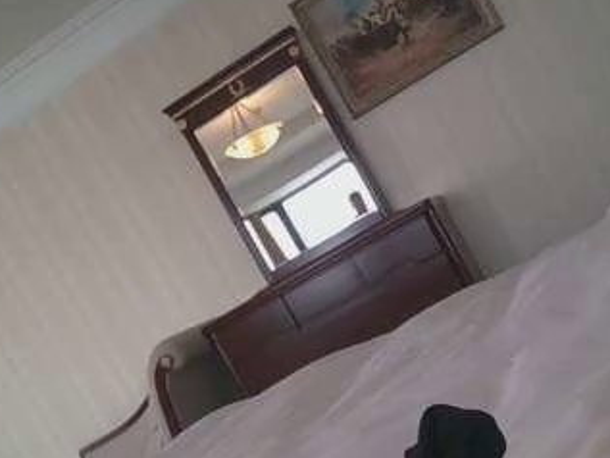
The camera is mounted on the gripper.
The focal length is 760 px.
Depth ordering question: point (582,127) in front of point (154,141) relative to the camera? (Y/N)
Y
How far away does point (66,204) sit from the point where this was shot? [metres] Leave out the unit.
3.98
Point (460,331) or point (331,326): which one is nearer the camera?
point (460,331)
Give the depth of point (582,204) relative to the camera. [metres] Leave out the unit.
3.31
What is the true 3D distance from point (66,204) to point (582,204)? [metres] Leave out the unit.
2.52
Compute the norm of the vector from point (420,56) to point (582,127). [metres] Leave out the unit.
0.79
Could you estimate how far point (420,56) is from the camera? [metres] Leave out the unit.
3.47
